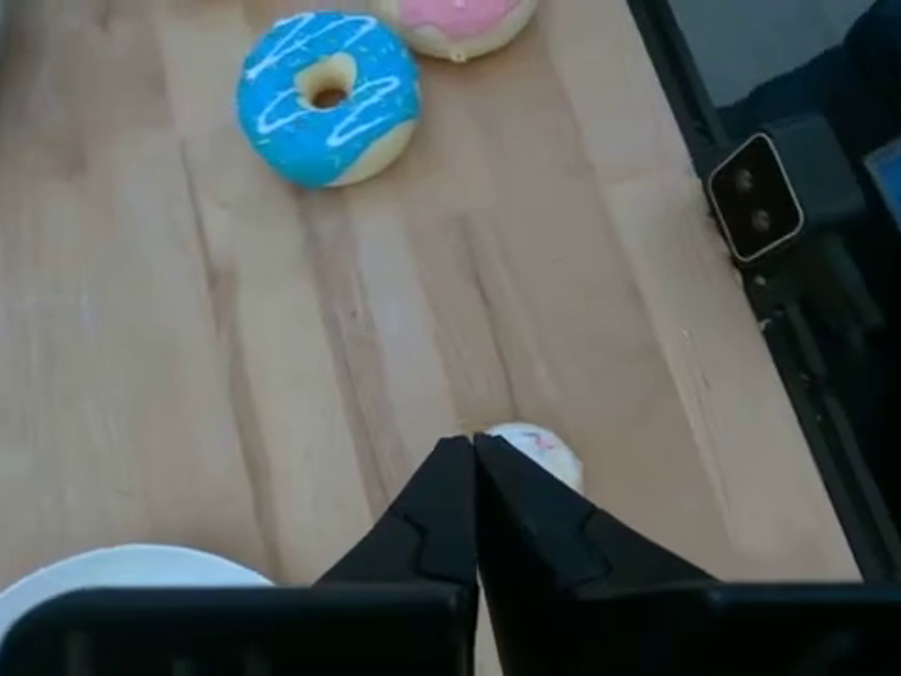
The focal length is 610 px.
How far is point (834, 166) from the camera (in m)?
0.222
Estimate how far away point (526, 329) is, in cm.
26.9
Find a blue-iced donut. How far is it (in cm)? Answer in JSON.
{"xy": [325, 49], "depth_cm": 27.2}
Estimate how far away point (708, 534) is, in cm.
24.8
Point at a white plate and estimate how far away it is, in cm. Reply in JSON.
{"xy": [134, 564], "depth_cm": 24.0}
